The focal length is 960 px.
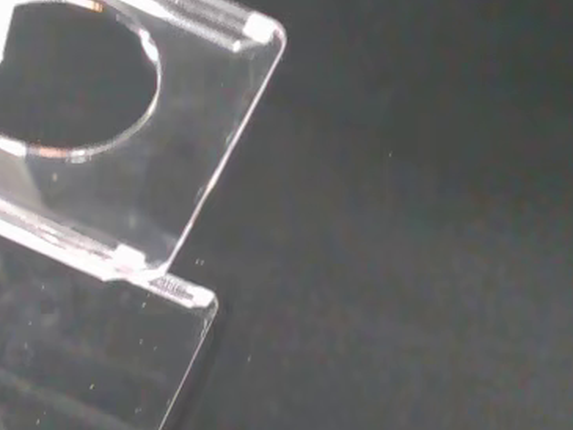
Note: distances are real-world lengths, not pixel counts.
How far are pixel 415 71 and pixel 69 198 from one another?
0.988ft

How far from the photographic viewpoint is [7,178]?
20.5 cm

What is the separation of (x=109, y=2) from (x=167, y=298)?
18.3 centimetres

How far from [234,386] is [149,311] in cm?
4.6

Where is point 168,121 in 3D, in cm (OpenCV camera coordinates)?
(-2.7, -2.1, 21.7)

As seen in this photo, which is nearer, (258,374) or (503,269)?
(258,374)

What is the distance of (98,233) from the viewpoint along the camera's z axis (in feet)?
0.667

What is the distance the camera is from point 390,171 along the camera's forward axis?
44.4 centimetres

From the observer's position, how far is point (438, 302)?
414 mm

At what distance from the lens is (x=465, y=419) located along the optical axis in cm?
38.9

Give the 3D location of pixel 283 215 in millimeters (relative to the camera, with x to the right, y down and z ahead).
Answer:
(-1, 0, 422)

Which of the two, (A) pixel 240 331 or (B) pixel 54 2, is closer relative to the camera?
(B) pixel 54 2

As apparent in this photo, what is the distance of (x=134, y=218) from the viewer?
20.6 cm

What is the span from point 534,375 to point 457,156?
11.1 cm

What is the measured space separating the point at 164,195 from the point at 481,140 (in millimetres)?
283

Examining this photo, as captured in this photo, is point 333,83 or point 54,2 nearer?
point 54,2

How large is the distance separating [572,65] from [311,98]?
0.466 feet

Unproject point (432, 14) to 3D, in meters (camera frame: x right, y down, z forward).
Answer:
(0.075, -0.103, 0.498)

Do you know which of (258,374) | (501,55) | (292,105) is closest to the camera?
(258,374)

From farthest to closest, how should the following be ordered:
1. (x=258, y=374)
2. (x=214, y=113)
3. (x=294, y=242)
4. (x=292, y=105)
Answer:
(x=292, y=105) → (x=294, y=242) → (x=258, y=374) → (x=214, y=113)

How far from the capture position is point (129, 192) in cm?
20.8

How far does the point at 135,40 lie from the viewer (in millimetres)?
228

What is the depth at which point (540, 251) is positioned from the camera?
43.7 centimetres
